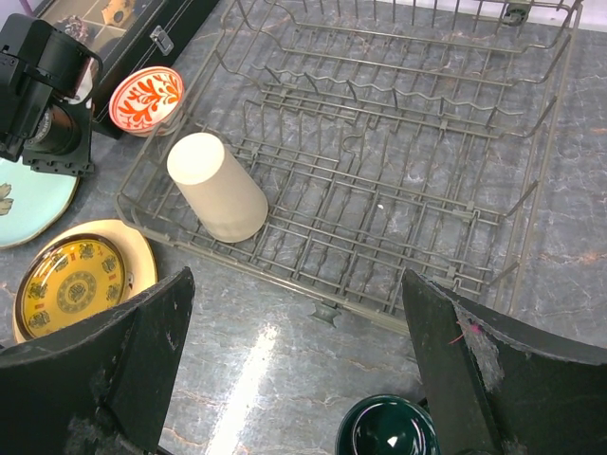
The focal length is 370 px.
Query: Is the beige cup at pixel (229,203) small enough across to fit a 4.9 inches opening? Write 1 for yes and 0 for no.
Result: 1
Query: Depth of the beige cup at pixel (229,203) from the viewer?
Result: about 15.6 inches
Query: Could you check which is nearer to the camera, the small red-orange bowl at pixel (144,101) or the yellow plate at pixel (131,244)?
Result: the yellow plate
